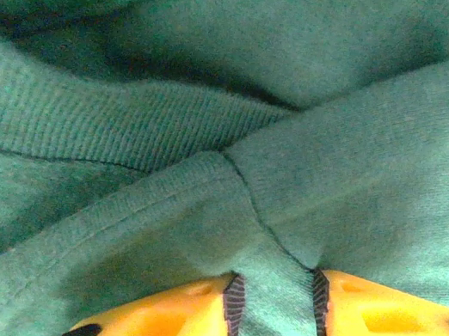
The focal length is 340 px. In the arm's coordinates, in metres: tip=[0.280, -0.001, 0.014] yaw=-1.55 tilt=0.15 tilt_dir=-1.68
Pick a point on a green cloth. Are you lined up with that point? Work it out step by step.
Green cloth: at (269, 119)
Spot straight below the gripper: (274, 286)
Gap right in the image ~ -0.001 m
Gap up in the image ~ 0.050 m
Image right, in the arm's axes = (cos(yaw), sin(yaw)) = (cos(-1.55), sin(-1.55)) = (0.021, -1.000)
Image up, in the arm's axes = (-sin(yaw), cos(yaw)) = (1.000, 0.021)
Move = gap right * image right + gap up * image up = -0.001 * (0.021, -1.000) + 0.050 * (1.000, 0.021) = (0.050, 0.002) m
New position = tip + move = (0.280, -0.001) + (0.050, 0.002) = (0.330, 0.001) m
Distance to move = sqrt(0.050**2 + 0.002**2) = 0.050 m
Lined up (within 0.02 m)? 0.050 >= 0.02, so no
